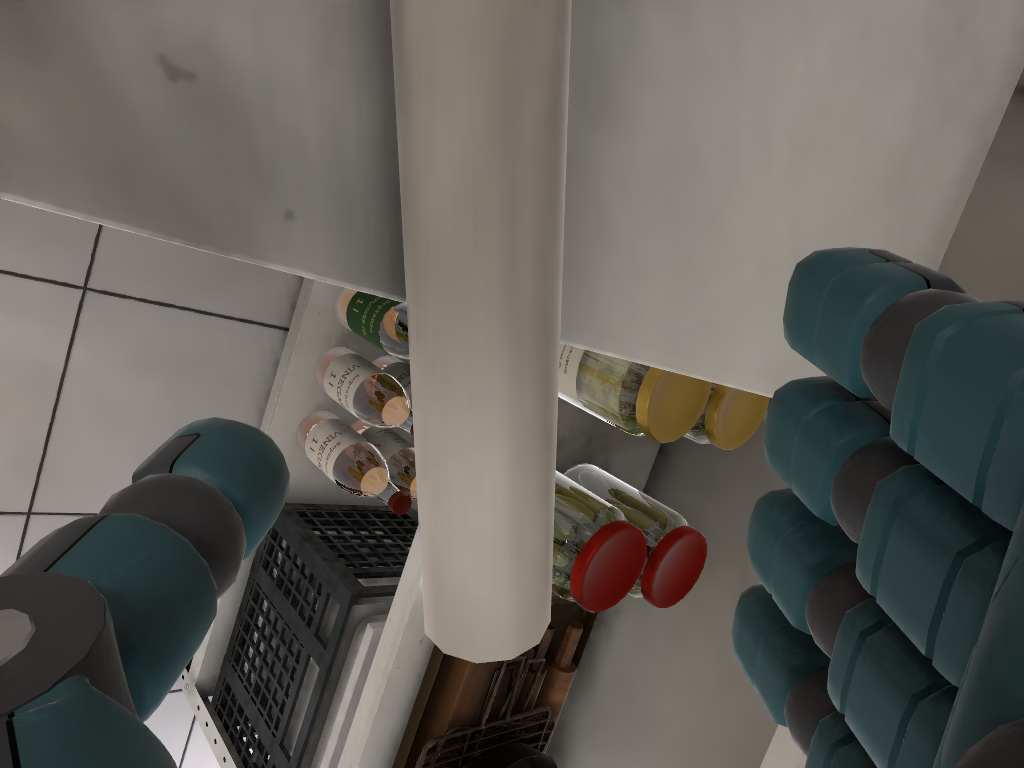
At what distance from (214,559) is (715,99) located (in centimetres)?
22.0

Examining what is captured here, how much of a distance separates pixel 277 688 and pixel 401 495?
1.213ft

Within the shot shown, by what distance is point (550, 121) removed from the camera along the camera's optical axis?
170mm

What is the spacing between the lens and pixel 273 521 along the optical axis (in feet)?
0.548

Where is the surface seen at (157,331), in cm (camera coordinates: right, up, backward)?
(-50.8, 7.5, -107.4)

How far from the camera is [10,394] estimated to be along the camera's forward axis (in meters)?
0.985

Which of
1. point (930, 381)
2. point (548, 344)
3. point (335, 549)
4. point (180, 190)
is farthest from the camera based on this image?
point (335, 549)

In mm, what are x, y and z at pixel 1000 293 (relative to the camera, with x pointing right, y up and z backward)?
(520, 96, -799)

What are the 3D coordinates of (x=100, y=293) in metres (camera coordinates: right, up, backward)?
(-0.555, 0.122, -1.012)

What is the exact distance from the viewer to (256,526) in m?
0.157

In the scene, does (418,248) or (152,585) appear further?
(418,248)

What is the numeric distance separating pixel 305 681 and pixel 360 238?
1065 mm

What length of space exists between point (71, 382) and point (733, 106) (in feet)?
3.357

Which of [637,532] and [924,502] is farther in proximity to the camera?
[637,532]

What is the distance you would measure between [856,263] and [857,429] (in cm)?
3.1

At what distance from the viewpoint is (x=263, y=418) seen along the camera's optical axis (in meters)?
1.181

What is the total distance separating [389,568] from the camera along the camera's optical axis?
1.115 metres

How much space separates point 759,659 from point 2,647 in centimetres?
14.9

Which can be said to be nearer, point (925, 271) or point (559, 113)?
point (925, 271)

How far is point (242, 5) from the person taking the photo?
0.524 feet

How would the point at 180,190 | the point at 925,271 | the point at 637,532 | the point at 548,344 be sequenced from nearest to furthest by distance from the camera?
the point at 925,271
the point at 180,190
the point at 548,344
the point at 637,532

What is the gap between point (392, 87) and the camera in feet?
0.613

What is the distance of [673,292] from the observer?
0.929ft
